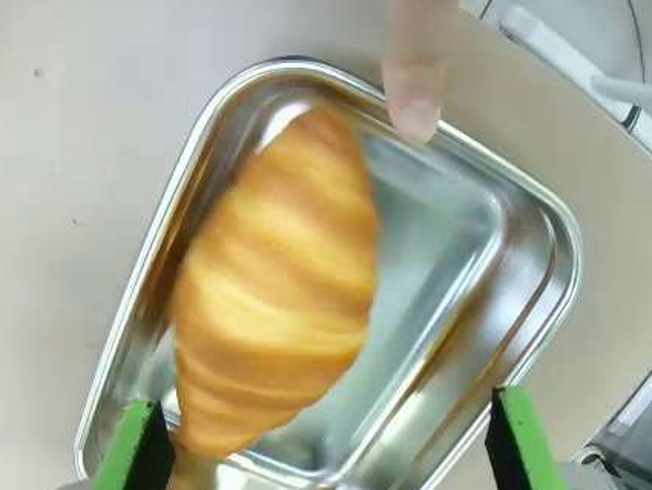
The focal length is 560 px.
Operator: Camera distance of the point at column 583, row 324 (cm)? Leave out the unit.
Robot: 23.1
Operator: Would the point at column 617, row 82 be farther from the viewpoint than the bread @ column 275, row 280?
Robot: yep
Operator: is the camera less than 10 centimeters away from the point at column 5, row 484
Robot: nope
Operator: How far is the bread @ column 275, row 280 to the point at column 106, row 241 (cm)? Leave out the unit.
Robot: 9.2
